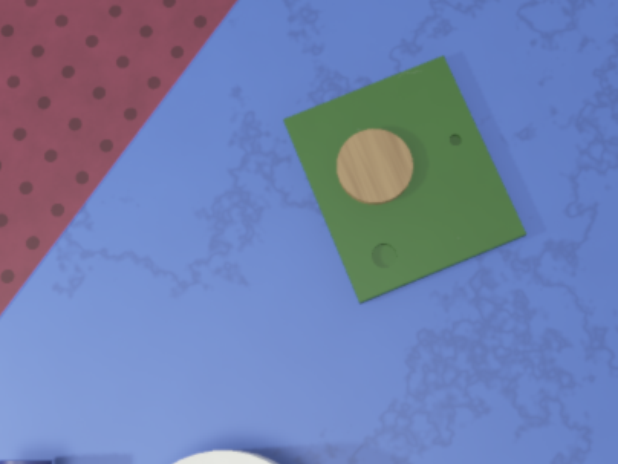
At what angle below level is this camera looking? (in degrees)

79 degrees

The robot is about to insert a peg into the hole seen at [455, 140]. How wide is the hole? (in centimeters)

0.7 centimeters

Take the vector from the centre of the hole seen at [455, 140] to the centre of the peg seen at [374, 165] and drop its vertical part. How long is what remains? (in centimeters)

5.3 centimeters

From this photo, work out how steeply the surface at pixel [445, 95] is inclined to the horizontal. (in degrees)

0 degrees

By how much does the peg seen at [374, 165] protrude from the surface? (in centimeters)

0.7 centimeters

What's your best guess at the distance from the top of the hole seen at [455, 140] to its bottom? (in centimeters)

0.4 centimeters

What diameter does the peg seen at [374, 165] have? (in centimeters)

4.6 centimeters

